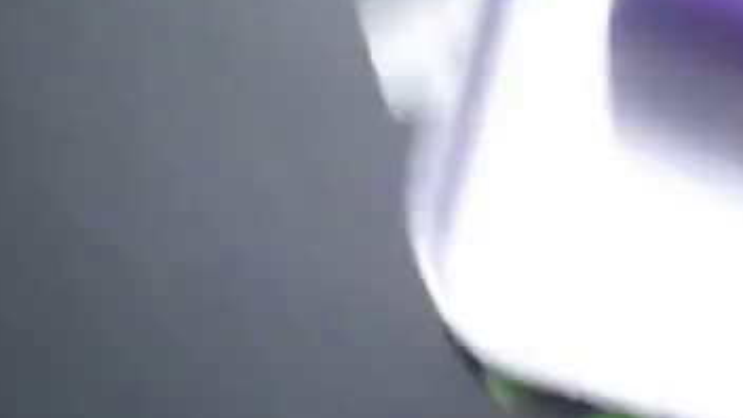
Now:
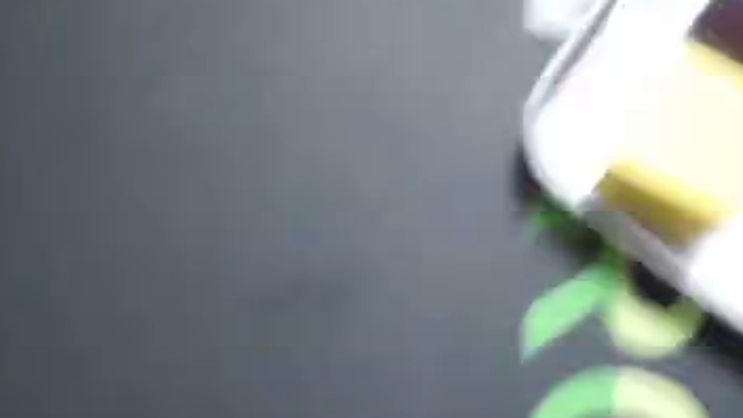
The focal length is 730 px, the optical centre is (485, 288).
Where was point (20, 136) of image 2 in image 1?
out of view
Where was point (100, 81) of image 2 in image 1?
out of view
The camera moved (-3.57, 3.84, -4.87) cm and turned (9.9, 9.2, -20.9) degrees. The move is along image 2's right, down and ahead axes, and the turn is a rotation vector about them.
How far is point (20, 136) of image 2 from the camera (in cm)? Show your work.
In image 1: out of view, so can't triangulate
Estimated depth ≈ 16.3 cm
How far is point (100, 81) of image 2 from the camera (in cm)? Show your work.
In image 1: out of view, so can't triangulate
Estimated depth ≈ 16.5 cm
